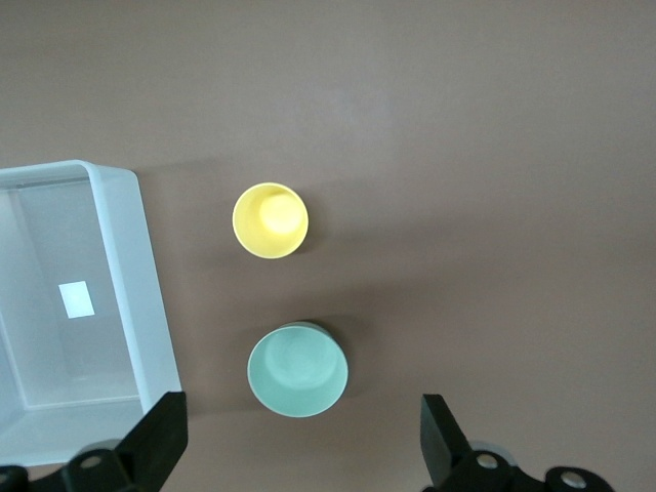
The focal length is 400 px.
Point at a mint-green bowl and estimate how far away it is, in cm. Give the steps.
Position in the image: (297, 364)
Edges: (277, 330), (318, 412)
Size in the image = sqrt((318 - 277)**2 + (412 - 330)**2) = 92 px
True size ~ 11.4 cm
Depth = focal length * true size / size in the image = 400 * 11.4 / 92 = 49.6 cm
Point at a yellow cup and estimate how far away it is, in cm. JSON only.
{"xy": [270, 214], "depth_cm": 47.9}
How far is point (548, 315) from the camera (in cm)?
50.1
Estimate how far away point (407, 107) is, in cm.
45.4
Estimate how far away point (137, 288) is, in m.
0.443
